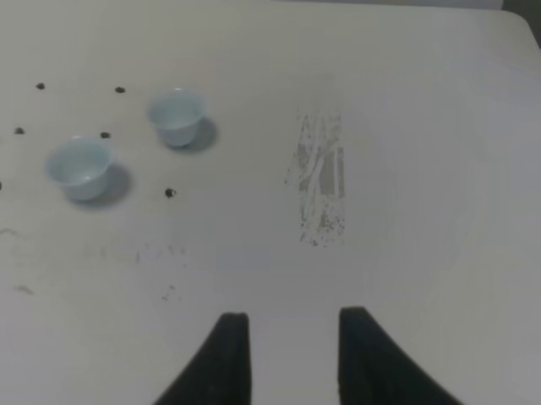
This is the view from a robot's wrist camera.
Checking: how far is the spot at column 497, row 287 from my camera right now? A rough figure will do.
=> 42 cm or so.
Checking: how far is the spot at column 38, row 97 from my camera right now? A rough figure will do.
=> 55 cm or so.
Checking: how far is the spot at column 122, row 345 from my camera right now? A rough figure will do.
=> 38 cm or so.
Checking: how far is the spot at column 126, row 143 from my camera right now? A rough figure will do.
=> 51 cm or so.
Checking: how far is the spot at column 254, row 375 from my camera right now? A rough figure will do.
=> 37 cm or so.
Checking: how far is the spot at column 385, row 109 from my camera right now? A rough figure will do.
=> 55 cm or so.
